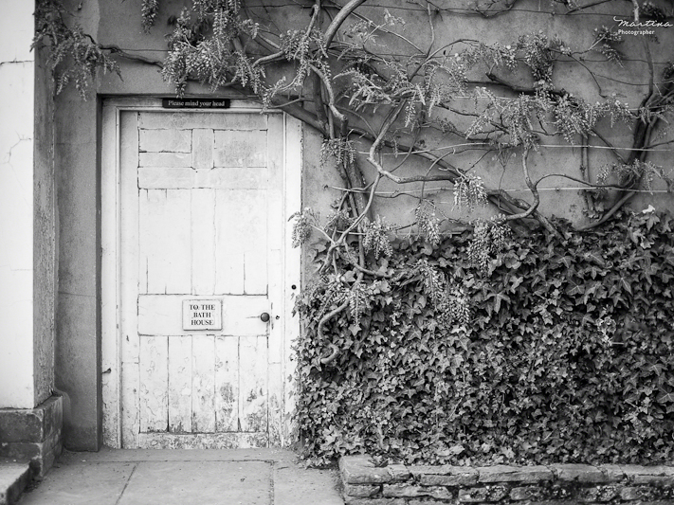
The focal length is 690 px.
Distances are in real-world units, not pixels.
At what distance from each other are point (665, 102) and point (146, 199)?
13.2 feet

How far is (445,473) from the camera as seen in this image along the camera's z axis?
4521 mm

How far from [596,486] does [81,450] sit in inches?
144

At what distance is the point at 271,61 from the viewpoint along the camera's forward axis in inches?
196

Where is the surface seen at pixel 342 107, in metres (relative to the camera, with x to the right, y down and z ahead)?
(0.04, -1.08, 5.10)

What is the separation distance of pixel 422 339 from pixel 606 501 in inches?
63.7

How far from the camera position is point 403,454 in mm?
4720

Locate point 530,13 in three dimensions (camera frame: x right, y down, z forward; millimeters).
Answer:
(1473, -1820, 5230)

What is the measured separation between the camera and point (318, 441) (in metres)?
4.88

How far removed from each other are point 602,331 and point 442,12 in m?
2.61

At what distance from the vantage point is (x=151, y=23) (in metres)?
4.86

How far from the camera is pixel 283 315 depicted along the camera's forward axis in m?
5.25

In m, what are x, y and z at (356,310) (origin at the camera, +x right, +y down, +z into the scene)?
(0.13, 0.39, 4.64)

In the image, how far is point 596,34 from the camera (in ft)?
17.2

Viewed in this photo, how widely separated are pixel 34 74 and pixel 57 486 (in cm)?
274

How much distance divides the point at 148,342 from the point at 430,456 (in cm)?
227

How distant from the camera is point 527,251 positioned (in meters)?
4.92

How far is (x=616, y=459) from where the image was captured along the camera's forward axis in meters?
4.79
